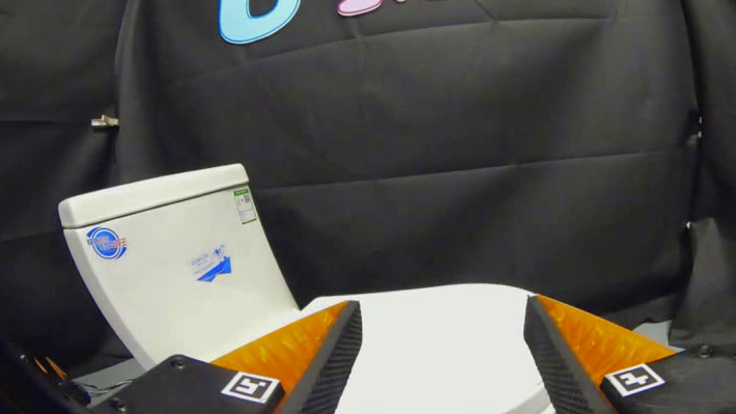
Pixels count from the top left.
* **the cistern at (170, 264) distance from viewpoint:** 15.7 inches.
